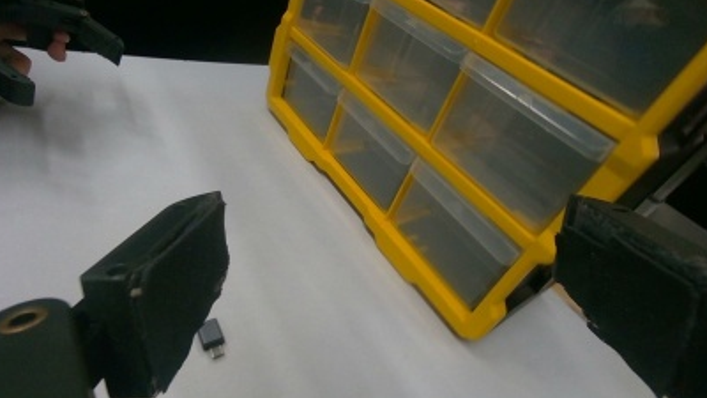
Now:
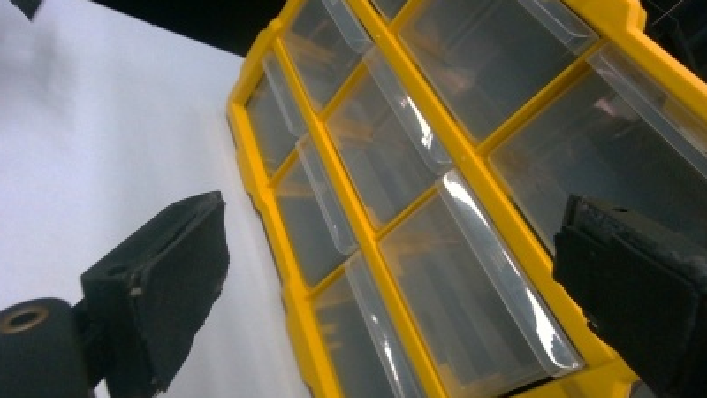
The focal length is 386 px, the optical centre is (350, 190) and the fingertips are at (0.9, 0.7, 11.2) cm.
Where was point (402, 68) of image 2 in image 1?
out of view
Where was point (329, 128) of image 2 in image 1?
[360, 76]
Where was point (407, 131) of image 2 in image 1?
[425, 42]
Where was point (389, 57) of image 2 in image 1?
out of view
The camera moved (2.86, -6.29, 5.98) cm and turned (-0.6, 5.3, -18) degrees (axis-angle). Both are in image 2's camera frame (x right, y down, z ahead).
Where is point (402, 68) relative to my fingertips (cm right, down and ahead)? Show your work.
In image 1: out of view, so can't triangulate
Depth ≈ 26.9 cm
Right of the camera = (x - centre x) × depth / focal length = (402 - 350) × 26.9 / 386 = 3.6 cm
Down from the camera = (y - centre y) × depth / focal length = (68 - 190) × 26.9 / 386 = -8.5 cm
From the fingertips = (right, down, depth) - fingertips = (3.6, -8.5, 26.9) - (0.9, 0.7, 11.2) = (2.7, -9.2, 15.7) cm
Between the fingers? no
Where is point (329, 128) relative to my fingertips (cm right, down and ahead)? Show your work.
In image 1: (360, 76)
Lens distortion: small
With the camera's turn undone = (360, 76) rotated by (0.6, -5.3, 18) degrees = (360, 75)
Shift in y = 75 - 128 = -53 px
Pixels from centre = 75 - 190 = -115 px
Depth = (focal length × move down - pixels from centre × move ahead) / shift = (386 × (-6.29) - (-115) × 5.98) / (-53) = (-2427.94 - (-687.7)) / (-53) = -1740.24 / (-53) = 32.8 cm
Right of the camera = (x - centre x) × depth / focal length = (329 - 350) × 32.8 / 386 = -1.8 cm
Down from the camera = (y - centre y) × depth / focal length = (128 - 190) × 32.8 / 386 = -5.3 cm
From the fingertips = (right, down, depth) - fingertips = (-1.8, -5.3, 32.8) - (0.9, 0.7, 11.2) = (-2.7, -6.0, 21.6) cm
Between the fingers? no
